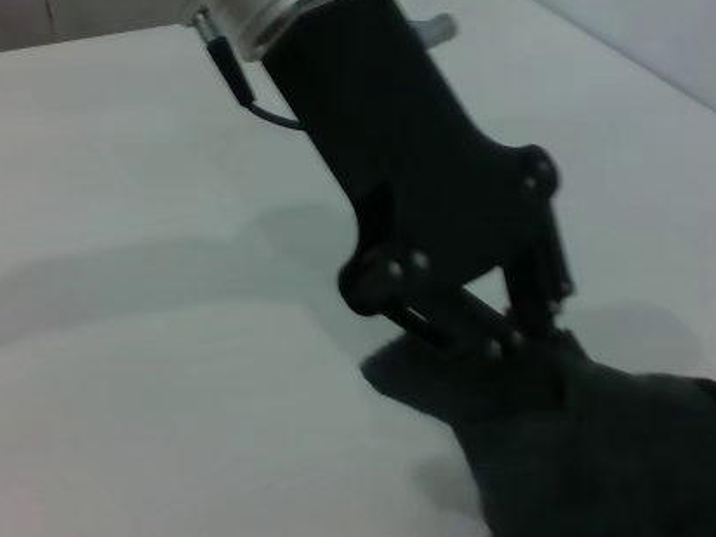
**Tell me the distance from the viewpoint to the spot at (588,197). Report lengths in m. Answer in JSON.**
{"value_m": 0.556}

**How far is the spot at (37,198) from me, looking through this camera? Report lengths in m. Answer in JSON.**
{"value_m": 0.566}

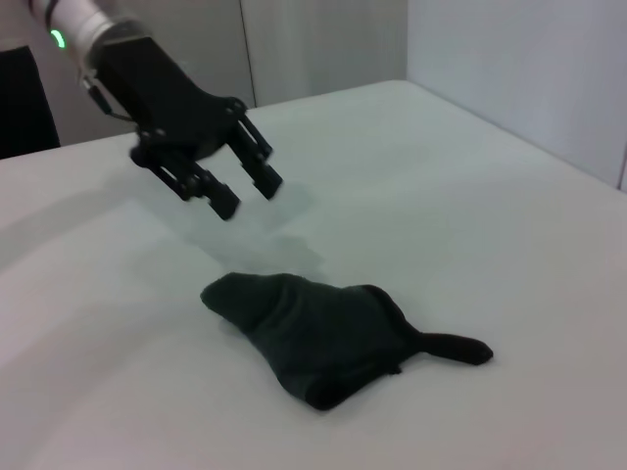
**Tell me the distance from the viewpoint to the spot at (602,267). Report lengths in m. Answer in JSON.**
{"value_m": 0.447}

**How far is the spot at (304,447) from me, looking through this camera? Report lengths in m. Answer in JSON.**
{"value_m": 0.328}

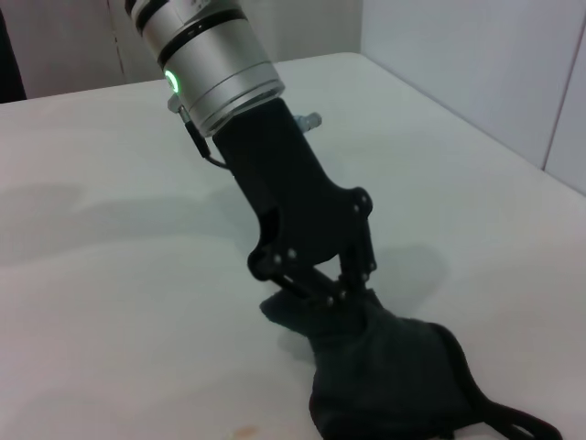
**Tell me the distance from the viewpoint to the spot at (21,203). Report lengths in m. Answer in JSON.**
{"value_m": 0.505}

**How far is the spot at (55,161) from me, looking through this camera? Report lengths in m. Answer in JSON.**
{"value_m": 0.564}

